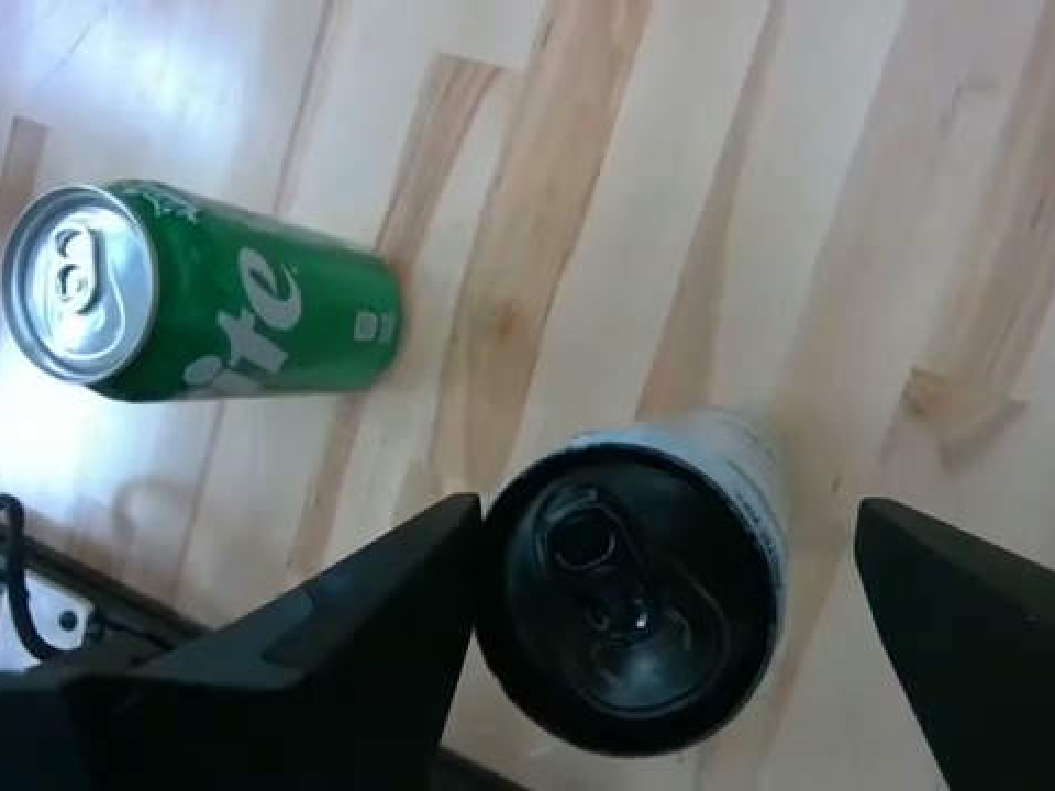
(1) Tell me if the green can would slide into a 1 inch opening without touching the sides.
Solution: Nope
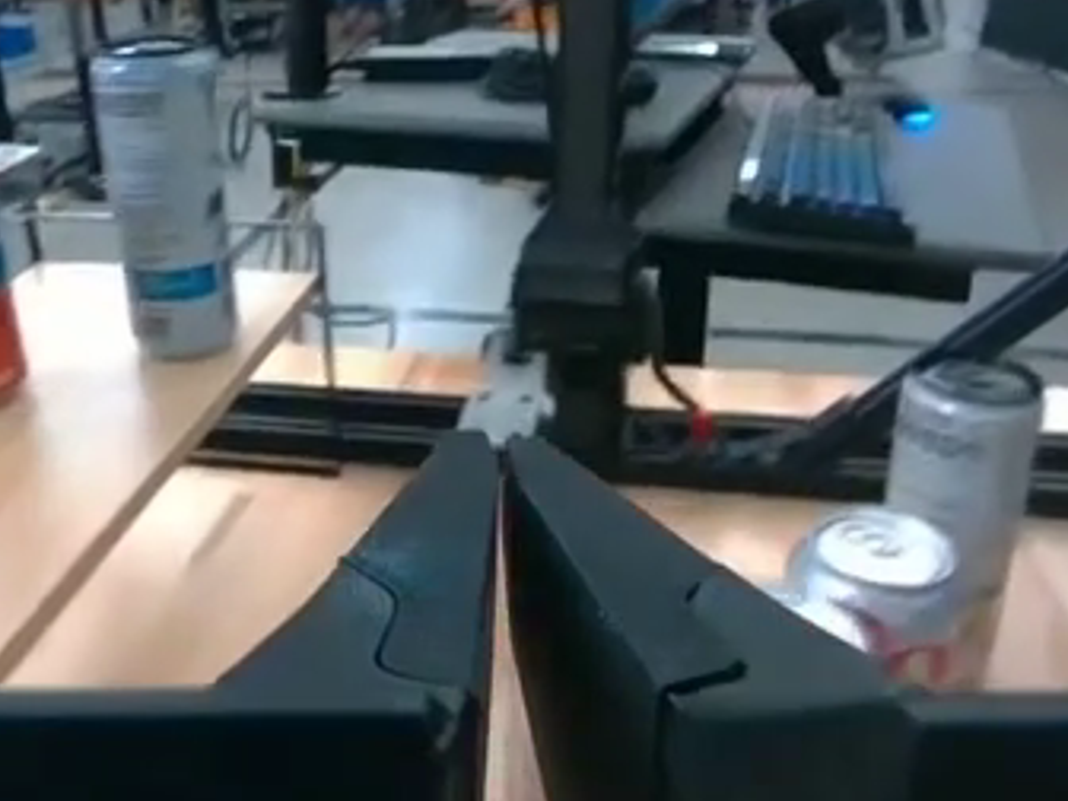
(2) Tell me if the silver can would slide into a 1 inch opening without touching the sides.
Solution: Nope
